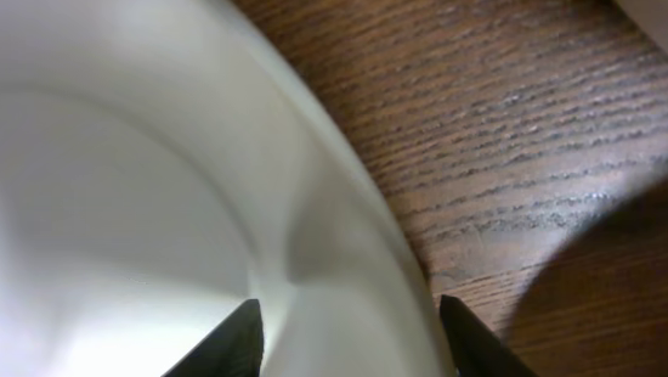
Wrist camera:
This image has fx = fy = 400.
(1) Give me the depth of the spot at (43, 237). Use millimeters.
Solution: around 109 mm
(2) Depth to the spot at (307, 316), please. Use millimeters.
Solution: around 108 mm
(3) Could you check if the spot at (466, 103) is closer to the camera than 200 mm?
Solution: yep
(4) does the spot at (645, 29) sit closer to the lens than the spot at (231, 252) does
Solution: yep
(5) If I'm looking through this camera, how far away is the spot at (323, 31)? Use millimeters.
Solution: around 84 mm
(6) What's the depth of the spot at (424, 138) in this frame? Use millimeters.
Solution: around 90 mm
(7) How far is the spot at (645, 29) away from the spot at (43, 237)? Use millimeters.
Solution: around 153 mm
